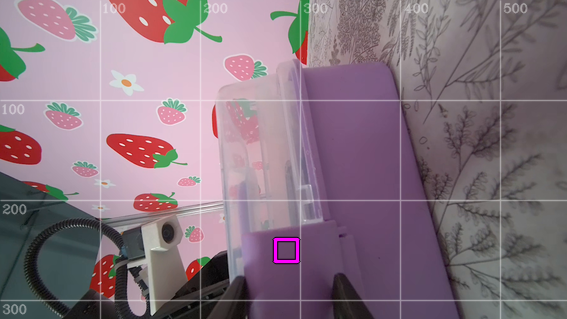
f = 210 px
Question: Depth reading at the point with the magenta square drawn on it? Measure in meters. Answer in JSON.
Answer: {"result_m": 0.091}

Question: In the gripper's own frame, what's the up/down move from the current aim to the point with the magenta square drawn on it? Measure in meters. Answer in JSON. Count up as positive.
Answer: {"up_m": 0.016}

